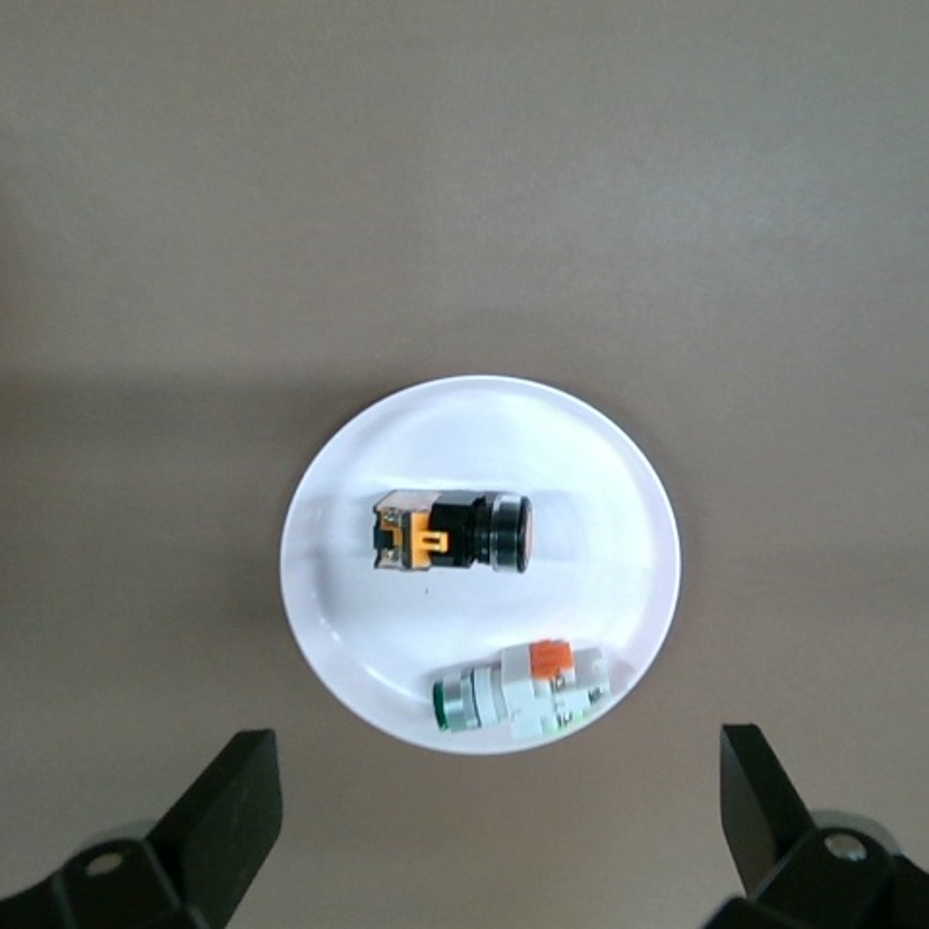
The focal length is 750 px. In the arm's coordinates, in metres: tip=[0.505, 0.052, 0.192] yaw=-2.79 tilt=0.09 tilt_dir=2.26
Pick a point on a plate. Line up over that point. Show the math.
Plate: pixel (378, 633)
Spot straight below the gripper: (507, 535)
Error right in the picture ≈ -0.065 m
Error up in the picture ≈ -0.058 m
Picture right, in the arm's axes = (cos(yaw), sin(yaw)) = (cos(-2.79), sin(-2.79)) = (-0.939, -0.344)
Picture up, in the arm's axes = (-sin(yaw), cos(yaw)) = (0.344, -0.939)
Move = error right × picture right + error up × picture up = -0.065 × (-0.939, -0.344) + (-0.058) × (0.344, -0.939) = (0.041, 0.077) m
New position = tip + move = (0.505, 0.052) + (0.041, 0.077) = (0.546, 0.129) m
Distance to move = √(0.041² + 0.077²) = 0.087 m
Lined up to begin with (within 0.02 m)? 0.087 ≥ 0.02, so no
